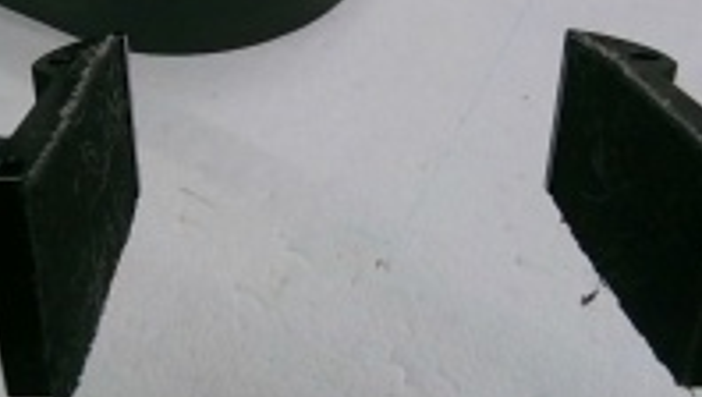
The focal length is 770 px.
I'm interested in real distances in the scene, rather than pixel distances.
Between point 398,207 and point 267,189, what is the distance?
0.040 meters

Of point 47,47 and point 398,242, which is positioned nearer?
point 398,242

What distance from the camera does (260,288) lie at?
0.704 ft

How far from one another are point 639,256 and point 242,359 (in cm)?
12.5

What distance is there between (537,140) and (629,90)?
0.163m

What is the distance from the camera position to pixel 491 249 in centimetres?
22.8

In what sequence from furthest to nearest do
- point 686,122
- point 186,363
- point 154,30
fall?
point 154,30 → point 186,363 → point 686,122

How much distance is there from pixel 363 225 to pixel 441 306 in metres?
0.033

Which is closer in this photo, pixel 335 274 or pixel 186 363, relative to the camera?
pixel 186 363

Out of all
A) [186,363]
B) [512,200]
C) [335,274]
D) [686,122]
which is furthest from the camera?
[512,200]

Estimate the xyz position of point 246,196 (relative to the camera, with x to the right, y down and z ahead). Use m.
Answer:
(-0.032, -0.001, 0.234)

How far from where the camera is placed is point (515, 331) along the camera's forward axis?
0.212m

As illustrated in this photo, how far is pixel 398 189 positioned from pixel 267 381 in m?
0.074

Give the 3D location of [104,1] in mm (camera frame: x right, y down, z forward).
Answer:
(-86, -68, 257)

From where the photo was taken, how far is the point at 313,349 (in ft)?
0.669

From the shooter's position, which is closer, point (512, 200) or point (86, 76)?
point (86, 76)

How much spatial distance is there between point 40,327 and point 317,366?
5.06 inches

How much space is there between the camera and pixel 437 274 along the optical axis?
221 mm

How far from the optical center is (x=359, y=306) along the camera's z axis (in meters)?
0.213

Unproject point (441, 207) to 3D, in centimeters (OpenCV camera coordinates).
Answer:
(2.7, 0.2, 23.7)

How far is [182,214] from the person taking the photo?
22.8 centimetres

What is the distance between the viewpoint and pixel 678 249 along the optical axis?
8.9cm

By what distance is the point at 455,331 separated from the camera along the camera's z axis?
211 millimetres
